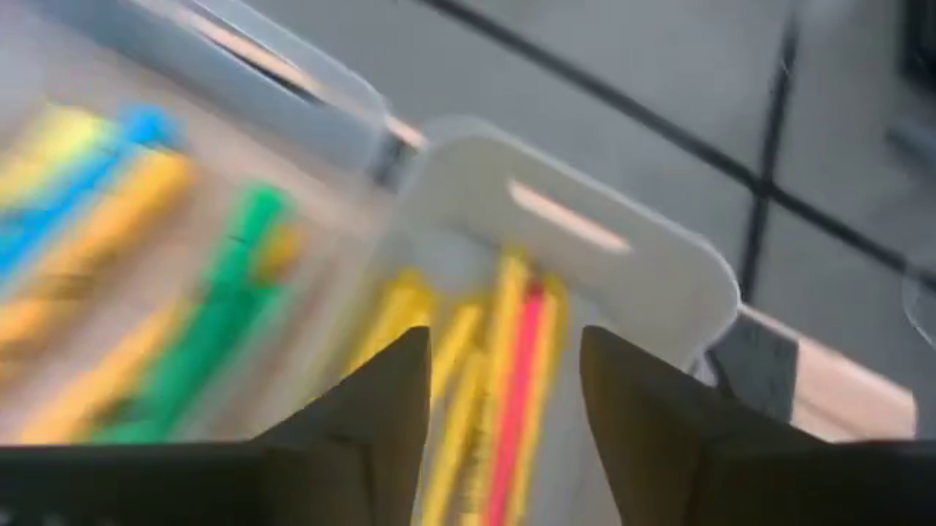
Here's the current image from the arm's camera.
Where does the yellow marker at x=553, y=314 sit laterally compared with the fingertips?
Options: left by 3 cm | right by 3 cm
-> right by 3 cm
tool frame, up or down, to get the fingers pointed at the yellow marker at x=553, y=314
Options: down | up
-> down
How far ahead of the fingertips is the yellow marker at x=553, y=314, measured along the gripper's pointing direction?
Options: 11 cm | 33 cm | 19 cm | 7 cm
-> 11 cm
